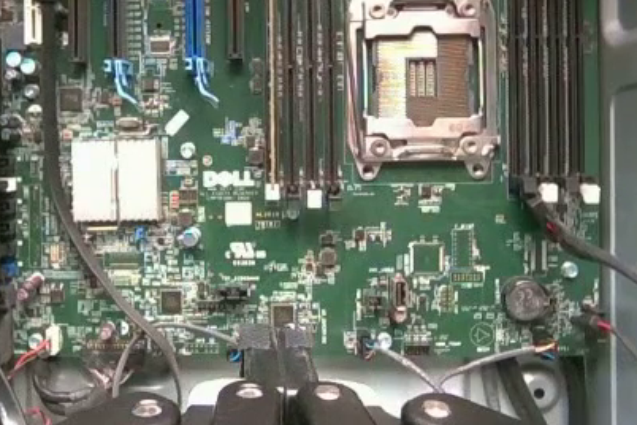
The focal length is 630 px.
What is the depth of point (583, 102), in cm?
31.4
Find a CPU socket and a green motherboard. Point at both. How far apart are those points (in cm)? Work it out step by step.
CPU socket: at (420, 59), depth ≈ 31.8 cm
Green motherboard: at (279, 160), depth ≈ 32.0 cm
Difference across the image ≈ 8.8 cm
Depth difference = 32.0 - 31.8 = 0.2 cm
Total distance = √(difference across the image² + depth difference²) = √(8.8² + 0.2²) = 8.8 cm
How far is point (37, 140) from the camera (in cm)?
32.8
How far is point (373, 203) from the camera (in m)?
0.321
